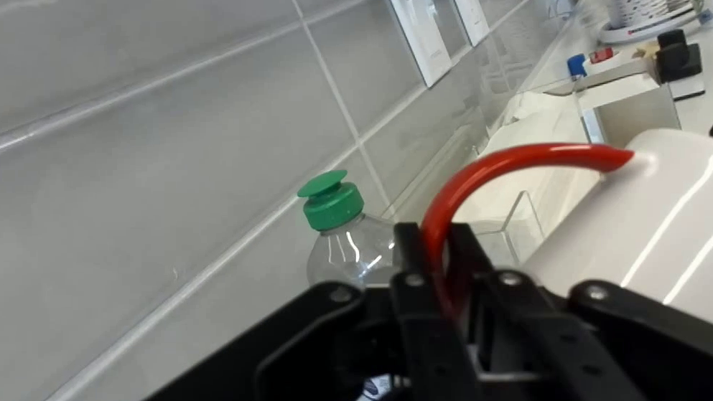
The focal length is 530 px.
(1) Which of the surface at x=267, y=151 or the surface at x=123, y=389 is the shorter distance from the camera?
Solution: the surface at x=123, y=389
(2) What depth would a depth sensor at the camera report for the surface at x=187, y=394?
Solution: about 89 millimetres
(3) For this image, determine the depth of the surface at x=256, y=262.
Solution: about 332 millimetres
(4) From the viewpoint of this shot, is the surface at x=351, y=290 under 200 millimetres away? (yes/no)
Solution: yes
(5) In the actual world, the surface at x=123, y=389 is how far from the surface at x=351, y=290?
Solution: about 191 millimetres
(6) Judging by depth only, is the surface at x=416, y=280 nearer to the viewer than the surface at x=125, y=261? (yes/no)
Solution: yes
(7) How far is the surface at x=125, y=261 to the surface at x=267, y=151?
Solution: about 121 millimetres
